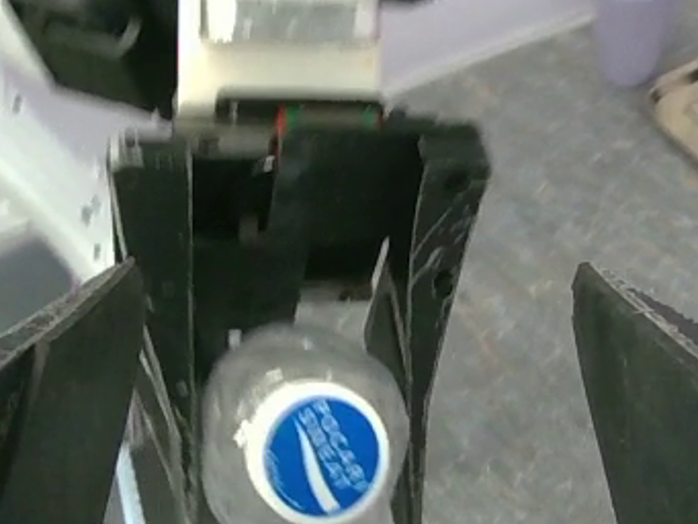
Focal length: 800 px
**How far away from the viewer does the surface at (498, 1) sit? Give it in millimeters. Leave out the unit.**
935

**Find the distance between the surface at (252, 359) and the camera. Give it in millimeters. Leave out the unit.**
225

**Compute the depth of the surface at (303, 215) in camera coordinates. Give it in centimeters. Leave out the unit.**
24.7

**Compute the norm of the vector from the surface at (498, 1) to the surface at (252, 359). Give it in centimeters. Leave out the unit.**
81.5

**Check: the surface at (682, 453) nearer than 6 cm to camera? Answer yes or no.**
No

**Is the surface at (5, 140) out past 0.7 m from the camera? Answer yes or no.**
No

